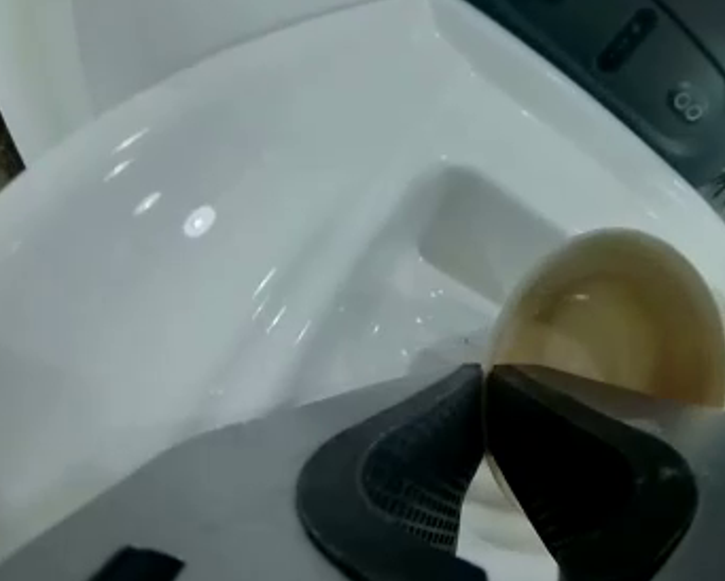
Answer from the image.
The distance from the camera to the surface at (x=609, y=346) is 12.1 centimetres.
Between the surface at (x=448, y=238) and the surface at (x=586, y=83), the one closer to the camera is the surface at (x=448, y=238).
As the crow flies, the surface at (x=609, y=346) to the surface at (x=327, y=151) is 14.4 centimetres.
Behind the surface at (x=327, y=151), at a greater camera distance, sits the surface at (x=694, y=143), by 14.1 centimetres.
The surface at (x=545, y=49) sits 26.0 centimetres from the camera.
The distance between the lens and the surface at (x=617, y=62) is 22.3 centimetres.
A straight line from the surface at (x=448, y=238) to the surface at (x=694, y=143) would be 41.8 centimetres long.
